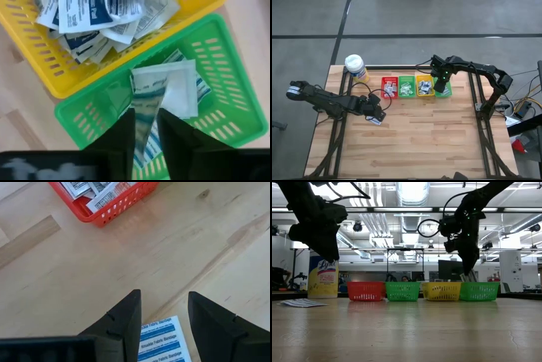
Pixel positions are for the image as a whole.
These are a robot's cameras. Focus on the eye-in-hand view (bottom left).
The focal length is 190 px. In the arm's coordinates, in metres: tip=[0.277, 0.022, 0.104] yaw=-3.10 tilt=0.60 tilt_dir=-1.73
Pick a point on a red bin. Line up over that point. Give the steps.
Red bin: at (114, 201)
Spot straight below the gripper: (146, 305)
Gap right in the picture ≈ -0.036 m
Gap up in the picture ≈ 0.090 m
Picture right, in the arm's axes = (cos(yaw), sin(yaw)) = (cos(-3.10), sin(-3.10)) = (-0.999, -0.042)
Picture up, in the arm's axes = (-sin(yaw), cos(yaw)) = (0.042, -0.999)
Move = gap right × picture right + gap up × picture up = -0.036 × (-0.999, -0.042) + 0.090 × (0.042, -0.999) = (0.040, -0.088) m
Goal = tip + move = (0.277, 0.022) + (0.040, -0.088) = (0.317, -0.066) m
Length of the move = √(0.040² + (-0.088)²) = 0.097 m
Lined up before the move (within 0.02 m)? 0.097 ≥ 0.02, so no
